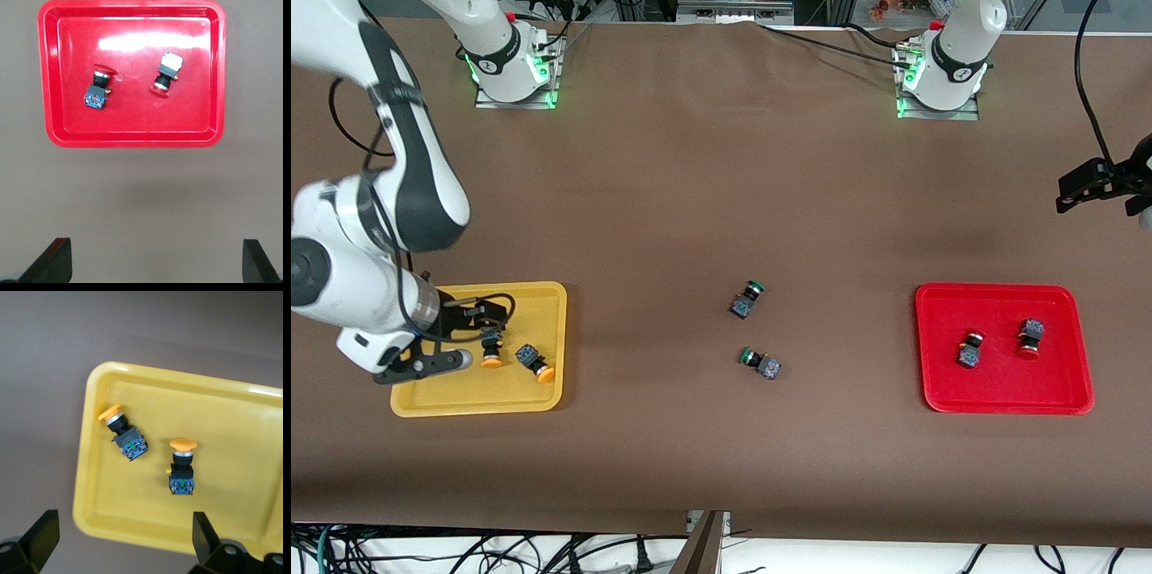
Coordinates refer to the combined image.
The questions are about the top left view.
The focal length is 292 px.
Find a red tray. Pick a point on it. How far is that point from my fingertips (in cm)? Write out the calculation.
Where the fingertips would meet: at (158, 245), depth ~ 16.4 cm
Red tray: at (133, 5), depth ~ 50.1 cm
Forward = object depth - fingertip depth = 50.1 - 16.4 = 33.7 cm
Right of the fingertips ~ -6.3 cm
Down from the fingertips ~ -28.7 cm
Straight-line distance = sqrt(forward**2 + right**2 + down**2) = sqrt(33.7**2 + (-6.3)**2 + (-28.7)**2) = 44.7 cm
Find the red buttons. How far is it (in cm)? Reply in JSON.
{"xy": [98, 89], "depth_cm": 52.4}
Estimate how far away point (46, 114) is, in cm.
53.0
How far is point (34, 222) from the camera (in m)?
0.599
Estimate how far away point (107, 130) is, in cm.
56.8
